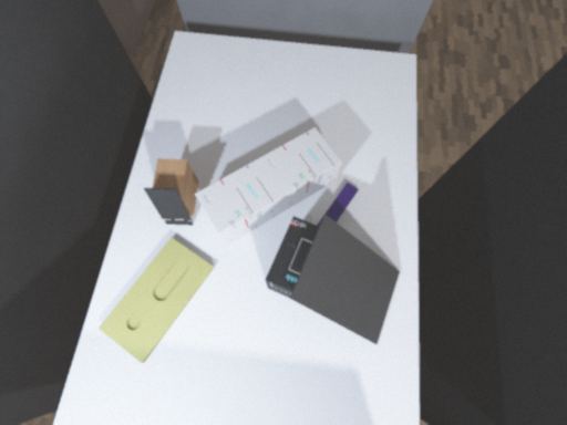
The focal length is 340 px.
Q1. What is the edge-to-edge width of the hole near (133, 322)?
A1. 0.023 m.

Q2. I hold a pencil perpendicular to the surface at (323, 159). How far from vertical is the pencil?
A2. 0 deg.

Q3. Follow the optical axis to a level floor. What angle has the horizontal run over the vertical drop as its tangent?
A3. 20 deg.

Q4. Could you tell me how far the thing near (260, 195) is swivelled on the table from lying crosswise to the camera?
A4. 32 deg.

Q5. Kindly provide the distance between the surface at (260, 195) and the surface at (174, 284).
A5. 0.214 m.

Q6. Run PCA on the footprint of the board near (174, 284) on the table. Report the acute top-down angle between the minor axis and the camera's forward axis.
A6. 56 deg.

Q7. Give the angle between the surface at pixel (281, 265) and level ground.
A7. 0 deg.

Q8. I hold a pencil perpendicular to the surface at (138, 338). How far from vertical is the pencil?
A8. 0 deg.

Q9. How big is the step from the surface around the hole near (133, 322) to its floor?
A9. 0.005 m.

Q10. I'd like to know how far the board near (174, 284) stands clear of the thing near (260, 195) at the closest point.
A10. 0.043 m.

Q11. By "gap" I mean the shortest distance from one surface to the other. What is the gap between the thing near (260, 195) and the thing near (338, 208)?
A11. 0.020 m.

